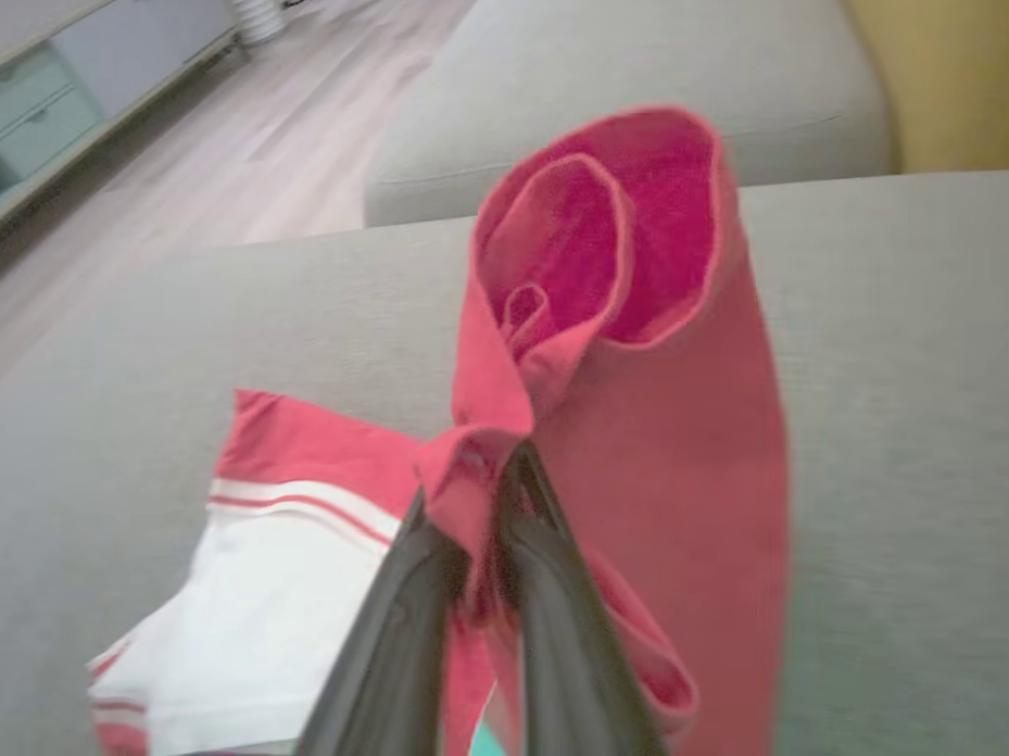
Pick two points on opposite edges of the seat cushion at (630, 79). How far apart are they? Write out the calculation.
Actual span ≈ 51.3 cm
Edges: (402, 103), (865, 56)
Apparent span = √((865 − 402)² + (103 − 56)²) = 465 px
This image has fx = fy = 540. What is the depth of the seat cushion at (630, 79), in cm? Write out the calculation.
Depth = focal length × actual span ÷ apparent span = 540 × 51.3 ÷ 465 = 59.6 cm
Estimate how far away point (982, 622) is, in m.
0.169
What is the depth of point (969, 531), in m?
0.185
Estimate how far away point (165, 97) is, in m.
2.710
